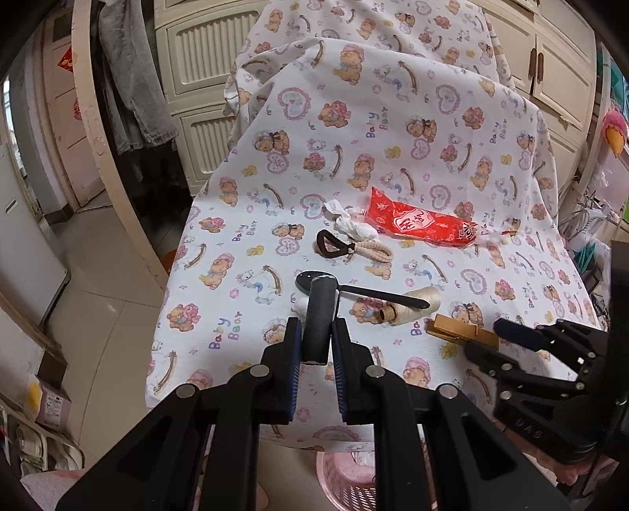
range the red wrapper @ (423, 224) to the black spoon @ (366, 291) ... 128 millimeters.
closer to camera (the dark grey cylinder @ (319, 315) vs the black spoon @ (366, 291)) ... The dark grey cylinder.
pixel (262, 328) to the dark grey cylinder @ (319, 315) straight line ... 85 millimeters.
d(the crumpled white tissue @ (354, 224), the bear-print cloth @ (393, 129)) ... 118 millimeters.
pixel (140, 91) depth beyond the crumpled white tissue @ (354, 224) ... 56 millimeters.
distance from camera to the bear-print cloth @ (393, 129) ... 227 millimeters.
